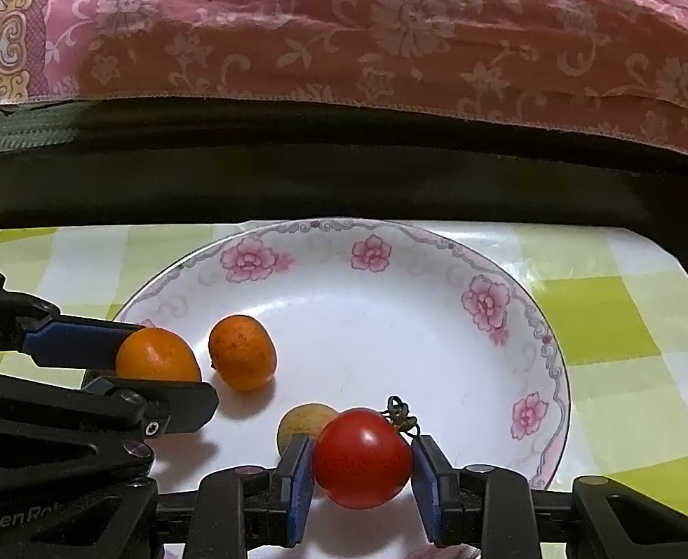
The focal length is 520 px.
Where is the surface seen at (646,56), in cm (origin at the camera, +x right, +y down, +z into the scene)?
(16.4, -12.7, 23.3)

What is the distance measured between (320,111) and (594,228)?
0.170m

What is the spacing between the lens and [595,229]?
277 mm

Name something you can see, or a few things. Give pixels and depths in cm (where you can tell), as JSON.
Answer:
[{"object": "tablecloth", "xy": [629, 318], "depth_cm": 23.1}, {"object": "tan fruit", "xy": [308, 421]}, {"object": "red tomato", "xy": [360, 456], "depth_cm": 12.5}]

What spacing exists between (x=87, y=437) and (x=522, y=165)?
0.249 m

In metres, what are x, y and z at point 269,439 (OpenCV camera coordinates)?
(-0.028, 0.060, 0.188)

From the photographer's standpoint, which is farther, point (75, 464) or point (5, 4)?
point (5, 4)

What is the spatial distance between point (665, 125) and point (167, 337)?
0.278 metres

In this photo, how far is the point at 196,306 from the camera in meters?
0.229

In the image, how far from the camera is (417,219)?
29.3 cm

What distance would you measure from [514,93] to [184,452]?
0.786ft

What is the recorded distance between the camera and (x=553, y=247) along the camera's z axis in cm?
26.9

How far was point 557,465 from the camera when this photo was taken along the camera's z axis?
0.462 ft

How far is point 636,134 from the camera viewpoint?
0.825ft

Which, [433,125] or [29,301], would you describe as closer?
[29,301]

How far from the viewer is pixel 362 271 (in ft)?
0.811

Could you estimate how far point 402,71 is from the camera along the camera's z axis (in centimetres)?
26.0
